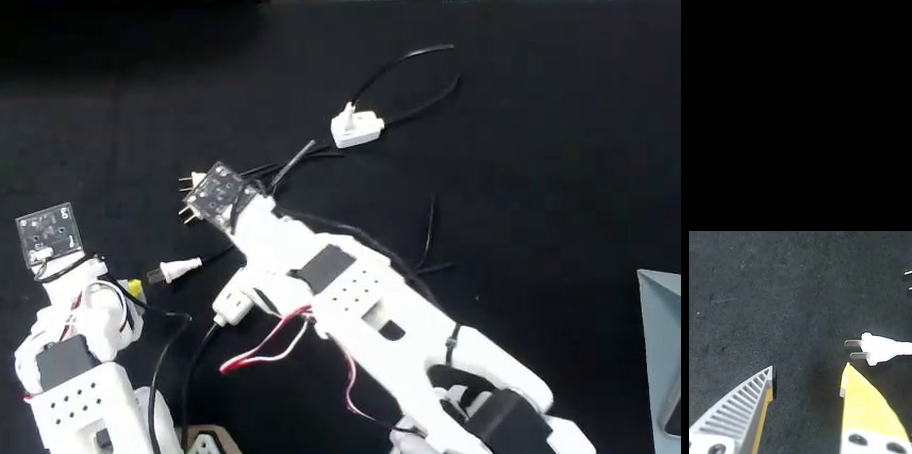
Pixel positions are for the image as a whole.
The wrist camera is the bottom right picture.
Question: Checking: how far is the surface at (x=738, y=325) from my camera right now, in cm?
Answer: It's 16.7 cm away.

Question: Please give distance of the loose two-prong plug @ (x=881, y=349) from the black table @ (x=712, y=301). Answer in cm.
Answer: They're about 13.5 cm apart.

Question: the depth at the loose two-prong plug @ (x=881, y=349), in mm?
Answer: Depth: 153 mm.

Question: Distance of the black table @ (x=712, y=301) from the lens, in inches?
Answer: Around 6.6 in.

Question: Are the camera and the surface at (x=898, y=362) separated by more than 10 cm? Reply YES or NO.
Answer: YES

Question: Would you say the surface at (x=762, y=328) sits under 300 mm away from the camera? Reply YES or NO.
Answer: YES

